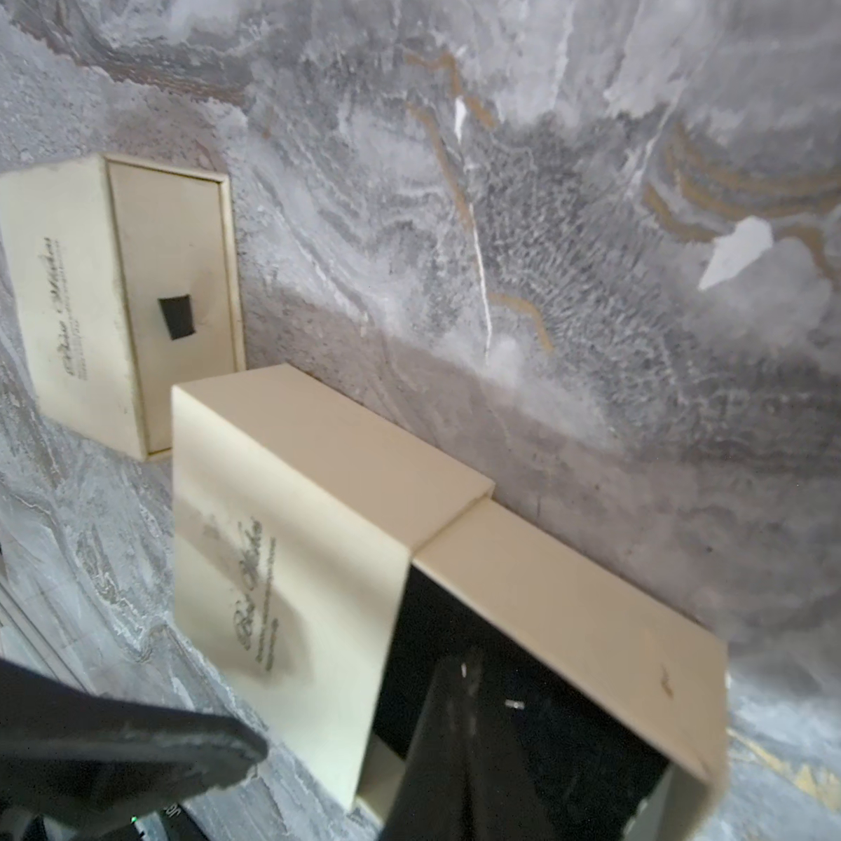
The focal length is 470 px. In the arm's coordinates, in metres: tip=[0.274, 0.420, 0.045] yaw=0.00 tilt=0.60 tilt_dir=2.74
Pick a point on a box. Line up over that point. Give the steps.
Box: pixel (113, 226)
Spot straight below the gripper: (532, 606)
Gap right in the picture ≈ -0.107 m
Gap up in the picture ≈ 0.087 m
Picture right, in the arm's axes = (cos(yaw), sin(yaw)) = (cos(0.00), sin(0.00)) = (1.000, 0.000)
Picture up, in the arm's axes = (-sin(yaw), cos(yaw)) = (0.000, 1.000)
Move = gap right × picture right + gap up × picture up = -0.107 × (1.000, 0.000) + 0.087 × (0.000, 1.000) = (-0.107, 0.087) m
Target = tip + move = (0.274, 0.420) + (-0.107, 0.087) = (0.167, 0.507) m
Distance to move = √((-0.107)² + 0.087²) = 0.138 m
Lined up already (within 0.02 m)? 0.138 ≥ 0.02, so no
